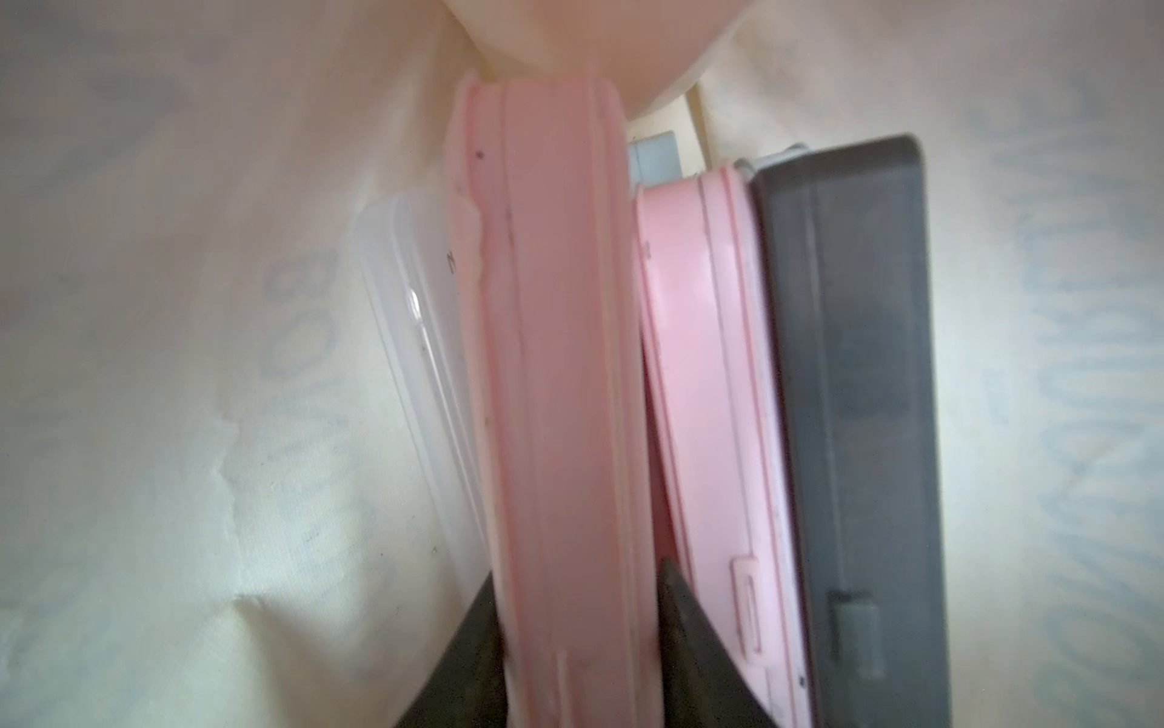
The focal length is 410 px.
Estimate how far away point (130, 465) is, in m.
0.103
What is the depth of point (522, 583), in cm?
7.1
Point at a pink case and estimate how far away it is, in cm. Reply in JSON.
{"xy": [705, 322], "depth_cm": 8.1}
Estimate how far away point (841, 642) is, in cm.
8.4
